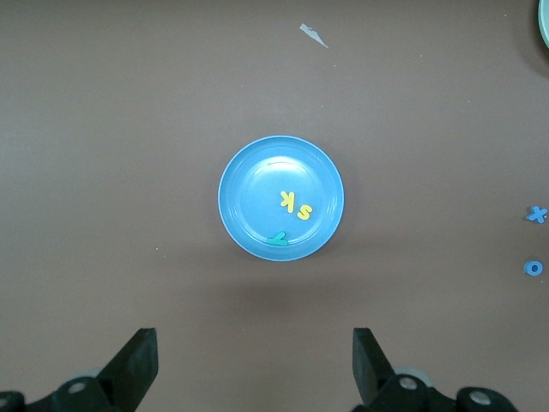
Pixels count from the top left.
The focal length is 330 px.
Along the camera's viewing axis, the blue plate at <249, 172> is 53 centimetres out.
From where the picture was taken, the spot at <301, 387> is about 58 centimetres away.
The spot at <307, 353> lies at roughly 57 centimetres from the camera.
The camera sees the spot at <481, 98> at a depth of 52 centimetres.
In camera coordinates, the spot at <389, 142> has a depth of 53 centimetres.
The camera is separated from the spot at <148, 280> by 57 centimetres.
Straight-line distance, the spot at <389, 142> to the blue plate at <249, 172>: 23 centimetres.
